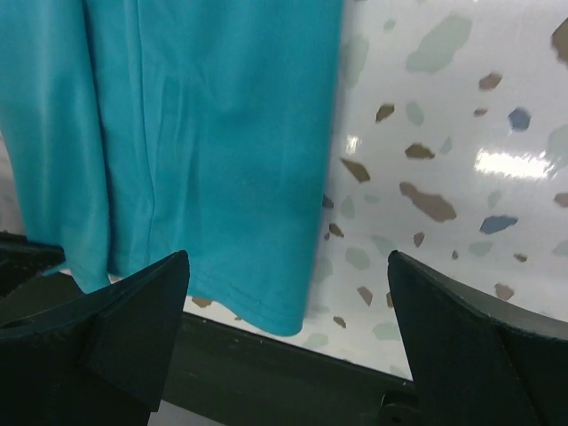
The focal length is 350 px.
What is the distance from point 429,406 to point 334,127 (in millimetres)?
124

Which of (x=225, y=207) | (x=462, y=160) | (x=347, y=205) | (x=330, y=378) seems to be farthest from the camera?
(x=330, y=378)

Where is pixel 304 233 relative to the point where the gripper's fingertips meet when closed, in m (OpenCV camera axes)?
(0.009, -0.009, 0.048)

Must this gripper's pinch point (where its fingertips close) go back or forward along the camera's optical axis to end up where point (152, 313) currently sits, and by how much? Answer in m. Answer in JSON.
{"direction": "back", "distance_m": 0.041}

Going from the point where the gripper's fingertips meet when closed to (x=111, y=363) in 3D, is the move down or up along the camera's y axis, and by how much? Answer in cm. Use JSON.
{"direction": "down", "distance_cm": 1.8}

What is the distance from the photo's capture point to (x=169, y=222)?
0.230 meters

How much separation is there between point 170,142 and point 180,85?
0.033m

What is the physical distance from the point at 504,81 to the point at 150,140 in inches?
7.22

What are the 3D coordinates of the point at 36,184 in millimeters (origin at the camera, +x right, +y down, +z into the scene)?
(-178, -24, 242)

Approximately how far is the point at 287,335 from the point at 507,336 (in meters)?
0.172

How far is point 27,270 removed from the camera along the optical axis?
25.8 centimetres

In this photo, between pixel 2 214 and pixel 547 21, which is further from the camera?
pixel 2 214

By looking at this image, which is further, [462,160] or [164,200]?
[164,200]

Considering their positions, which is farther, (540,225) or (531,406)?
(540,225)

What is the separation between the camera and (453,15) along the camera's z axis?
13.9 cm

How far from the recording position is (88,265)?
251mm

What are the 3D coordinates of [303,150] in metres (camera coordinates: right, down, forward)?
(0.006, -0.035, 0.178)

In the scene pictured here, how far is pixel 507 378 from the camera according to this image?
0.067 meters

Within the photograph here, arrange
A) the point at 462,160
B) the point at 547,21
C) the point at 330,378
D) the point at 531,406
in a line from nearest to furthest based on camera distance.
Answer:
the point at 531,406
the point at 547,21
the point at 462,160
the point at 330,378

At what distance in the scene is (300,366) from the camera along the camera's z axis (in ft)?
0.816

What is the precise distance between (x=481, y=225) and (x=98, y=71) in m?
0.225

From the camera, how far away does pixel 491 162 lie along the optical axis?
157 millimetres

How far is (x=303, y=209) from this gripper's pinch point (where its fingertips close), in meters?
0.049

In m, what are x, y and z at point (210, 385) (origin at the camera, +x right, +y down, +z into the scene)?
(-0.067, 0.140, 0.290)

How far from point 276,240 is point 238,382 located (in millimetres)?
142

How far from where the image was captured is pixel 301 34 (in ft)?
0.513

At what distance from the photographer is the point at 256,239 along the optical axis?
0.684 feet
